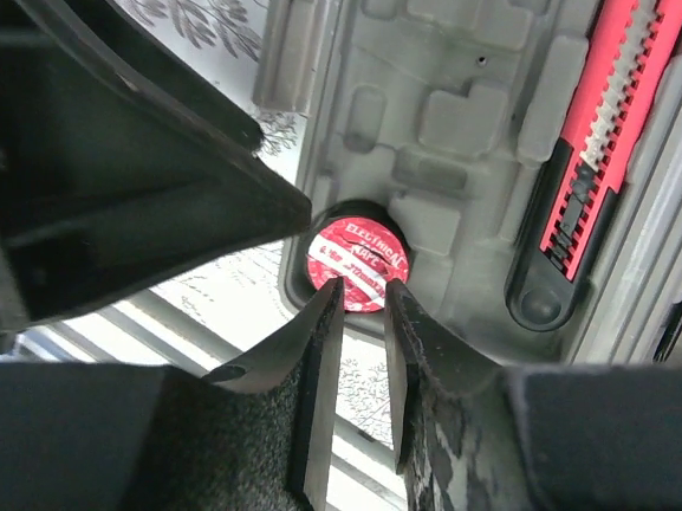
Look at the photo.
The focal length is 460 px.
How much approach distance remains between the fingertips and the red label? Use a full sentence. Moving straight along its axis, the tool tip reaches the level of the red label after 3 cm.
